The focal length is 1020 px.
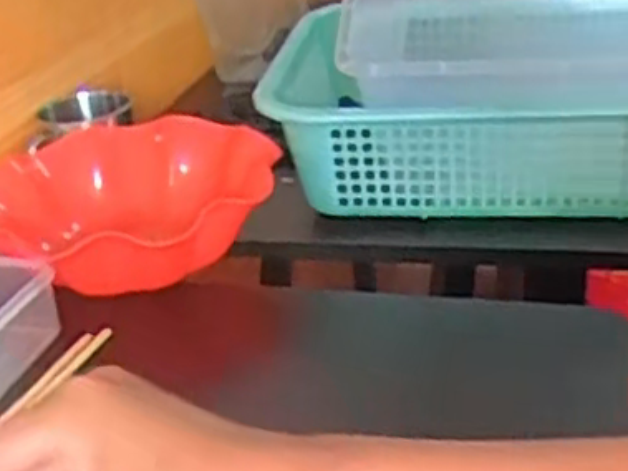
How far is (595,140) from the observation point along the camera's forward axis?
0.69 meters

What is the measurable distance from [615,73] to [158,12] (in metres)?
0.61

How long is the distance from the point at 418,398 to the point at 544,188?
0.578 ft

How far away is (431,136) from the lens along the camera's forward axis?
729mm

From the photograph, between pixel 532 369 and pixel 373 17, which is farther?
pixel 373 17

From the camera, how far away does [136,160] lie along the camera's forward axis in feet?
2.81

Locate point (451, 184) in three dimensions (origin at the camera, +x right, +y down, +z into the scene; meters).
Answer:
(0.100, -0.037, 0.753)

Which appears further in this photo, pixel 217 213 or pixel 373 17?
pixel 373 17

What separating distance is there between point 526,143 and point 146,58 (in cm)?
60.4

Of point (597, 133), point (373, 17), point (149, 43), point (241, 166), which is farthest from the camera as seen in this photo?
point (149, 43)

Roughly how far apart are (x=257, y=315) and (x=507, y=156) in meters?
0.21

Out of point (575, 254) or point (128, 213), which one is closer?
point (575, 254)

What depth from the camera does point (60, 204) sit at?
0.82 metres

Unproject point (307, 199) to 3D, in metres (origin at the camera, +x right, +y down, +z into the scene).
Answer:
(-0.005, -0.028, 0.814)

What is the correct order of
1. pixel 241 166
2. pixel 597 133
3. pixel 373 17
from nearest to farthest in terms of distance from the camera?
1. pixel 597 133
2. pixel 241 166
3. pixel 373 17

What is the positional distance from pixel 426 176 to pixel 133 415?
1.447ft

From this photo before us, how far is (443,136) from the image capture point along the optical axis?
0.72 metres

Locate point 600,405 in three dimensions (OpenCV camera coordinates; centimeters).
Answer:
(19.3, 11.4, 69.7)

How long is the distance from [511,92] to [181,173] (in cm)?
30.0

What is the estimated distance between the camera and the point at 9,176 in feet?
2.68

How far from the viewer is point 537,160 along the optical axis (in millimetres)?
725

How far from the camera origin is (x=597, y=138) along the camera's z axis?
0.69 m

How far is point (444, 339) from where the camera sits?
70.1 centimetres
